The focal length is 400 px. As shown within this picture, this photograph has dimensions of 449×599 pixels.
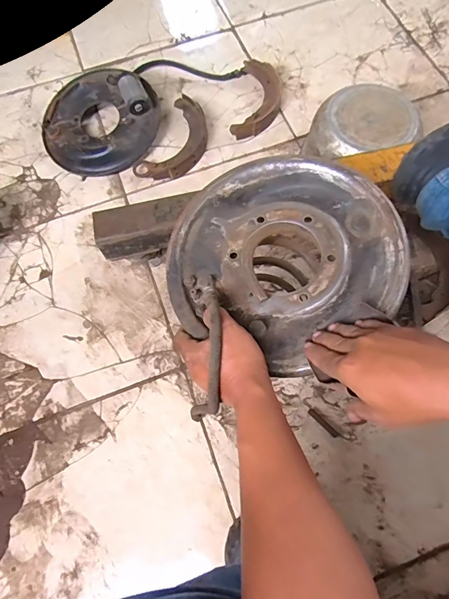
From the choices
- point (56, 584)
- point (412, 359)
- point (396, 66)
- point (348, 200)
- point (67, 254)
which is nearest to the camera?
point (412, 359)

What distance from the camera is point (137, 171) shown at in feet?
2.808

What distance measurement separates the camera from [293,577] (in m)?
0.236

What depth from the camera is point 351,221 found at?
1.558 feet

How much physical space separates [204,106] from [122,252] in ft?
1.556

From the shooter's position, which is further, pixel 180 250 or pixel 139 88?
pixel 139 88

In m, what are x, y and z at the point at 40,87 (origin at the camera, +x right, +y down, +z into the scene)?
(-0.443, -0.512, 0.959)

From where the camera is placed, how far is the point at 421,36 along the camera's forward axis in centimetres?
98.7

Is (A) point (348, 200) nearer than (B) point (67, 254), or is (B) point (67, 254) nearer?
(A) point (348, 200)

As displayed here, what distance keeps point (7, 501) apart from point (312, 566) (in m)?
0.611

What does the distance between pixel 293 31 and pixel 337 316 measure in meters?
0.901

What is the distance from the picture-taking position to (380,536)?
60.9 cm

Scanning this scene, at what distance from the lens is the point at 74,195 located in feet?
2.830

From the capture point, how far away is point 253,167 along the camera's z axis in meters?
0.500

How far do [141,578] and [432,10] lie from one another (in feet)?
4.561

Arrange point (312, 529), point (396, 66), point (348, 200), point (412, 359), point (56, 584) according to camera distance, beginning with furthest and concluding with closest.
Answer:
point (396, 66) > point (56, 584) > point (348, 200) > point (412, 359) > point (312, 529)

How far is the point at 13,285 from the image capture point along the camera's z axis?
0.794 m

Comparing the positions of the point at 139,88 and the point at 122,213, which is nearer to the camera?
the point at 122,213

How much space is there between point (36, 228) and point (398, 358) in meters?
0.776

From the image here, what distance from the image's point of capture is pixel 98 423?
2.277 ft

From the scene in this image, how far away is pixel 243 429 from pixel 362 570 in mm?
129

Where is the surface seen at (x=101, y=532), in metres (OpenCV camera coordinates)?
(-0.195, 0.370, 0.631)

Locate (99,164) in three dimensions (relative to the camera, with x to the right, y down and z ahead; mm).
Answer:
(-268, -291, 853)
